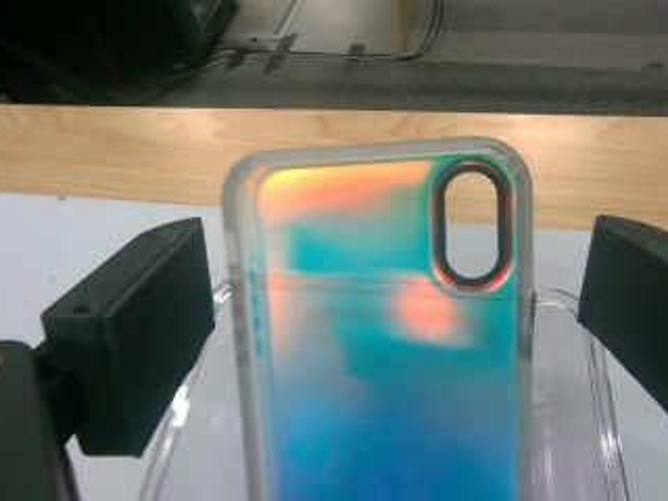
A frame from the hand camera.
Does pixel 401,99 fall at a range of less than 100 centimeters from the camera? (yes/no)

no

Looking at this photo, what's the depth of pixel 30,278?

24.1 centimeters

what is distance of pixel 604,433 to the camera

15.5 centimeters

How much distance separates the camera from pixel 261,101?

143.7 centimeters

